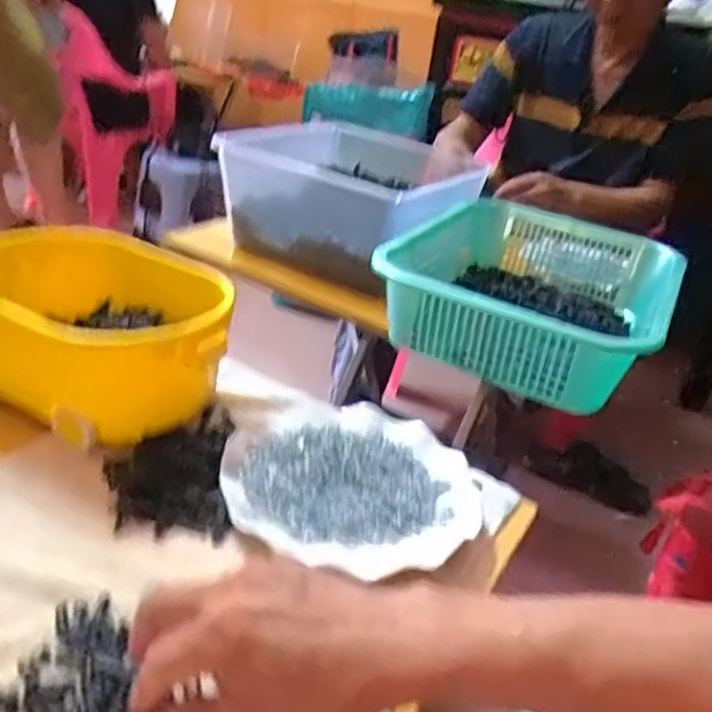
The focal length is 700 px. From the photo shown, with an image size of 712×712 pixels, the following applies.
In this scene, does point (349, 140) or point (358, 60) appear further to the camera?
point (358, 60)

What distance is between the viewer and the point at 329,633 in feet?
1.020

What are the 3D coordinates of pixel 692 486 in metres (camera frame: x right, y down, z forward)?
(0.533, 0.206, 1.106)

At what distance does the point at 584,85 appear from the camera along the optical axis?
144.4cm

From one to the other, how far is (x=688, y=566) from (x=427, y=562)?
2.739ft

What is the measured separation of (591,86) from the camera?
1.452 meters

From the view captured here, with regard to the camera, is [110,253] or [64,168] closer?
[110,253]

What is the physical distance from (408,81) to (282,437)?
8.125ft

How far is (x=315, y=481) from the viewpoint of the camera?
50.8 cm

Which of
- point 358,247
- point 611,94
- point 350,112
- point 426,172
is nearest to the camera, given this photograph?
point 358,247

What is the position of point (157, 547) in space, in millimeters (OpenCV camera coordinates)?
(-128, 124, 453)

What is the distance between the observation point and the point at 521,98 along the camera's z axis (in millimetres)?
1379

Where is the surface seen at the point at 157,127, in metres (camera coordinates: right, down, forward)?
(-0.593, -0.684, 2.091)

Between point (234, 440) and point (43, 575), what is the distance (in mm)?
166

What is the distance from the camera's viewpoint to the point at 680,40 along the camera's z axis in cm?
139.9

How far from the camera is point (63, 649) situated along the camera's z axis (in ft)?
1.230

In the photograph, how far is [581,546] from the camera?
1.479m

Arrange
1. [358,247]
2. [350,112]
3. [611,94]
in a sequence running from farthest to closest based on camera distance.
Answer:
[350,112], [611,94], [358,247]

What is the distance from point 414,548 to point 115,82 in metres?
1.976

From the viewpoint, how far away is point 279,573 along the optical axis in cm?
33.4

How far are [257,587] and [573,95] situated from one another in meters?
1.412

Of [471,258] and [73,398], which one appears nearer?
[73,398]

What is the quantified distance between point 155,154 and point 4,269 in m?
1.655
